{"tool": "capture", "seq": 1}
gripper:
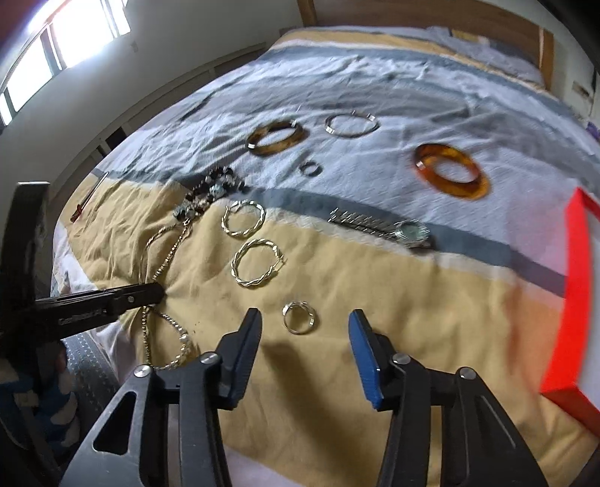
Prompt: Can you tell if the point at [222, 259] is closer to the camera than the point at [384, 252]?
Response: No

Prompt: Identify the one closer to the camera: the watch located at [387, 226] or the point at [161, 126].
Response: The watch located at [387, 226]

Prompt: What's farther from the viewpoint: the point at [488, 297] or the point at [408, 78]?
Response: The point at [408, 78]

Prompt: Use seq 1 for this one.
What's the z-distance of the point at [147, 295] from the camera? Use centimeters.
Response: Roughly 14.7 cm

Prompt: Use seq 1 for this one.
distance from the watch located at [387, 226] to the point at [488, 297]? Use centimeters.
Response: Roughly 8.9 cm

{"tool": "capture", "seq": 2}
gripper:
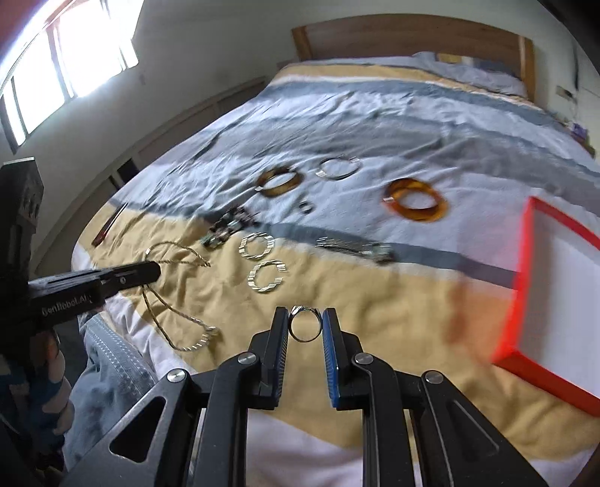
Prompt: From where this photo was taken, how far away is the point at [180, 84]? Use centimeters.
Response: Roughly 109.3 cm

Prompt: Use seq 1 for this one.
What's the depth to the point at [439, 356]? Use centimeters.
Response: Roughly 10.5 cm

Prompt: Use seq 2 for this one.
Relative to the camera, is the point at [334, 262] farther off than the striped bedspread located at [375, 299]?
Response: Yes

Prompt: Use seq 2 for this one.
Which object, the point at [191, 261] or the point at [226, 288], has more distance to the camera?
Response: The point at [191, 261]

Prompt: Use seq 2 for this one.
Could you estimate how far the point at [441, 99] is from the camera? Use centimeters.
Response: Roughly 56.4 cm

